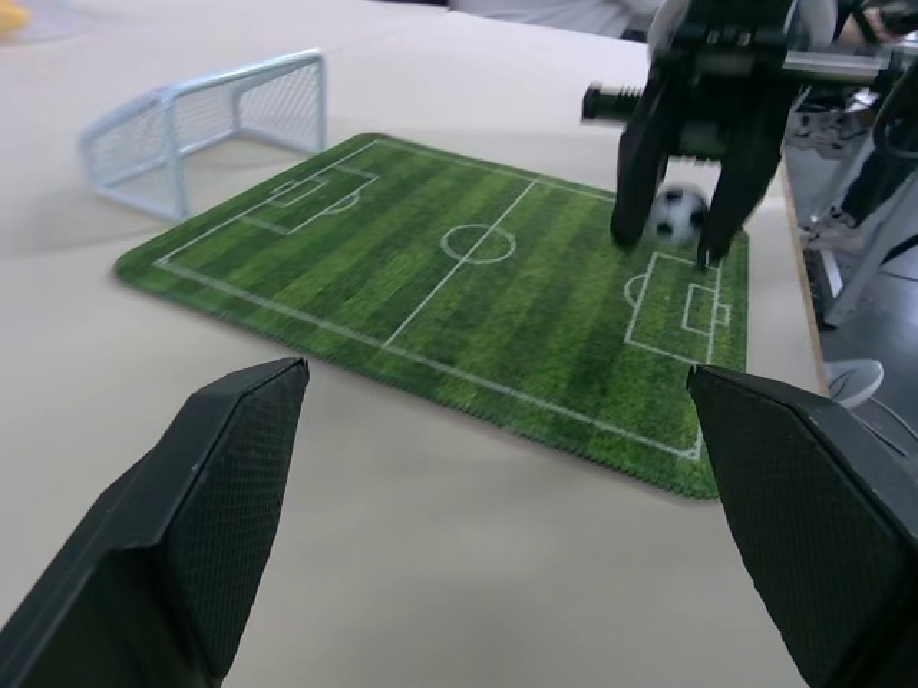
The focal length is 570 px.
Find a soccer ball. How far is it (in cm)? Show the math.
Location: (677, 215)
Endpoints: (669, 242), (687, 187)
Size in the image = sqrt((687 - 669)**2 + (242 - 187)**2) = 58 px
Physical size ~ 2.1 cm
Depth = focal length * physical size / size in the image = 570 * 2.1 / 58 = 20.6 cm
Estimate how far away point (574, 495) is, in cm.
15.7
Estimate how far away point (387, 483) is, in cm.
15.7
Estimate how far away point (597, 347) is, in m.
0.209
